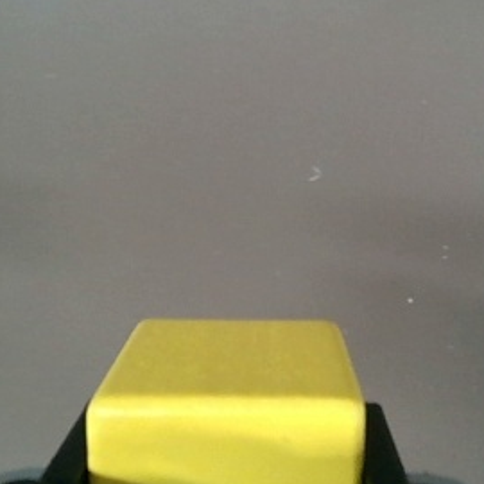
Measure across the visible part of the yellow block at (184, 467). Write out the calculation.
Actual span ≈ 5.0 cm
Endpoints: (90, 467), (359, 467)
Span in pixels = 359 - 90 = 269 px
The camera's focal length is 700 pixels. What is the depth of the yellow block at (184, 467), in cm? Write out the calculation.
Depth = focal length * actual span / span in pixels = 700 * 5.0 / 269 = 13.0 cm
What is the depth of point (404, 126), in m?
0.411
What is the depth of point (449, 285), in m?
0.433
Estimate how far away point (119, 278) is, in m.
0.444
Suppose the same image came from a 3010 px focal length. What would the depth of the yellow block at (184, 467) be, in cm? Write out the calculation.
Depth = focal length * actual span / span in pixels = 3010 * 5.0 / 269 = 55.9 cm
